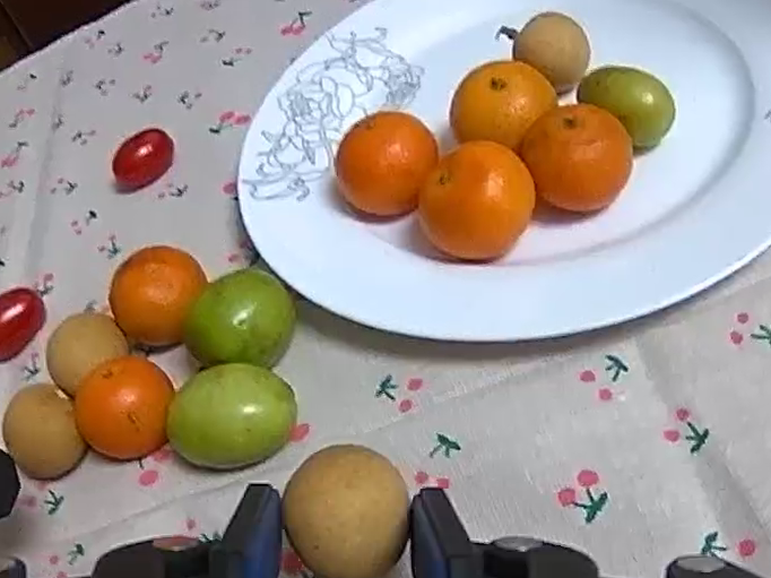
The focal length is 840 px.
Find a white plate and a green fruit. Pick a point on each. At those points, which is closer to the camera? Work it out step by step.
White plate: at (751, 70), depth ~ 24.4 cm
Green fruit: at (230, 413), depth ~ 21.5 cm
Compare the depths: 21.5 < 24.4
Answer: green fruit
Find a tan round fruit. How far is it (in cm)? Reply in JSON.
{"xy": [343, 499], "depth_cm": 14.2}
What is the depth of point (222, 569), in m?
0.10
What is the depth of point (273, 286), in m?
0.24
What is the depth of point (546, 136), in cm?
22.6
